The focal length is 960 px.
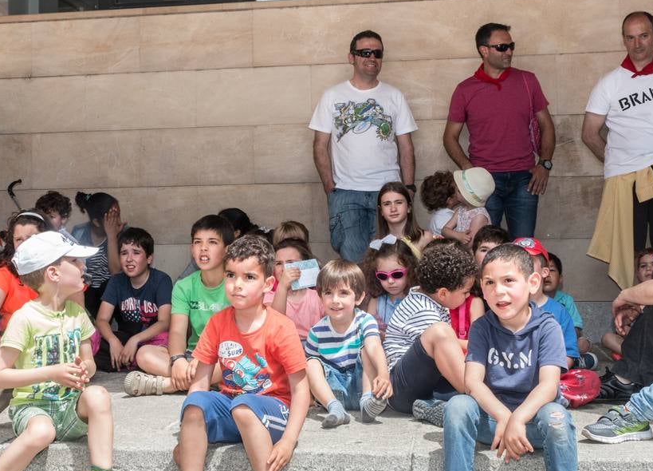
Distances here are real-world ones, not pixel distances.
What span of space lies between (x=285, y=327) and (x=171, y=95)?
4258 mm

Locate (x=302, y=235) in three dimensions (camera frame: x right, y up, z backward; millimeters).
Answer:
(-170, -2, -6791)

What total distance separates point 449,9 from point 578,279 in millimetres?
2440

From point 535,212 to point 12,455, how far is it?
4.42 metres

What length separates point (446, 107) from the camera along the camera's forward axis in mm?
7854

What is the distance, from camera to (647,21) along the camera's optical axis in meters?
6.98

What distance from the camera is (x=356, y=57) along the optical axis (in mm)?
7395

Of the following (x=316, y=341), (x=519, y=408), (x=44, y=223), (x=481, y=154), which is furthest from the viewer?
(x=481, y=154)

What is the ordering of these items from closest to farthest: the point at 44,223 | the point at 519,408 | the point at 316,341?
1. the point at 519,408
2. the point at 316,341
3. the point at 44,223

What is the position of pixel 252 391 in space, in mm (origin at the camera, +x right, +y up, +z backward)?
(-346, -726, -4486)

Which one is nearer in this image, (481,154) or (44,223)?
(44,223)

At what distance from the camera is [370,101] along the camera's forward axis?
24.7 ft

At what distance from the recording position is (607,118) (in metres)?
7.18

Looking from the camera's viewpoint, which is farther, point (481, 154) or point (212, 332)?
point (481, 154)

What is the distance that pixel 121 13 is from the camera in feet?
27.2

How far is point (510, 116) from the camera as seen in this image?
7304 millimetres

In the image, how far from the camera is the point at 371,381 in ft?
16.4

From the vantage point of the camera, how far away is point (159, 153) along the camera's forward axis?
8.26 metres

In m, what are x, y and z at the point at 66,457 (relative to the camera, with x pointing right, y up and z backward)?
(-1.20, -1.02, -4.44)

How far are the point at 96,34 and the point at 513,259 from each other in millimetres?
5290

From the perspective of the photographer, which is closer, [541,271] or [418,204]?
[541,271]

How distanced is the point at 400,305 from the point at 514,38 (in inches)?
134

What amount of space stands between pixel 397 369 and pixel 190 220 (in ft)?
12.0
